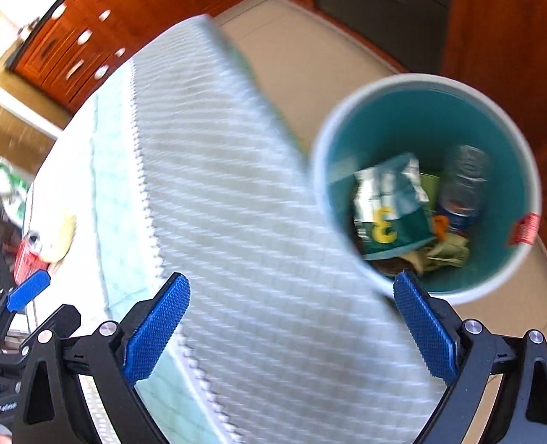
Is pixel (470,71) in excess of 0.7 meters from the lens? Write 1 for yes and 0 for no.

0

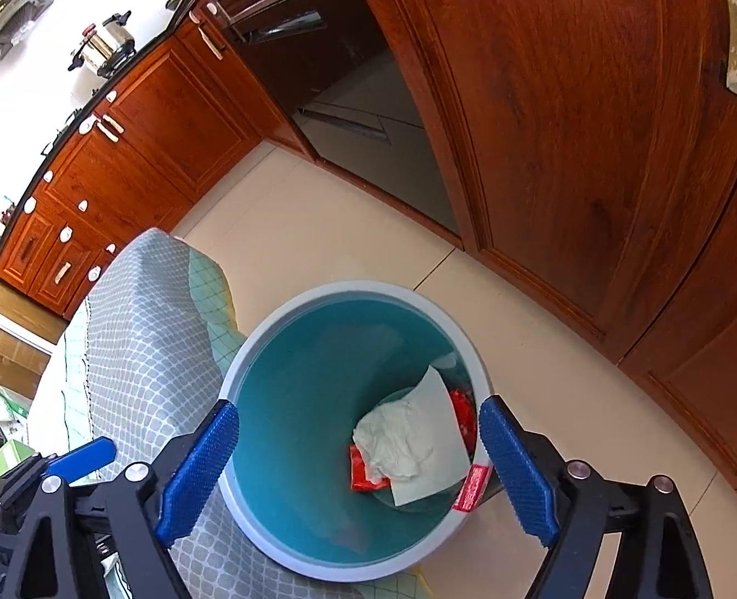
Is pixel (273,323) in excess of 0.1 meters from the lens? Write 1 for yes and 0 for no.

1

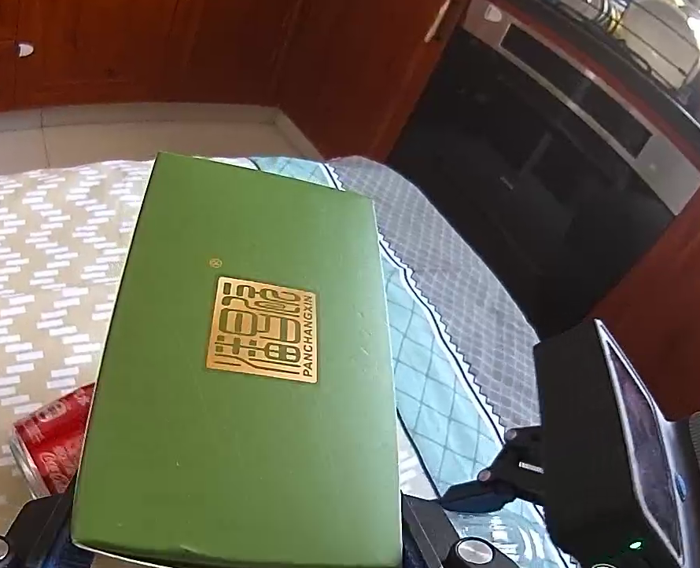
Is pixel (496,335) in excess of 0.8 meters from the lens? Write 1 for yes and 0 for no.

0

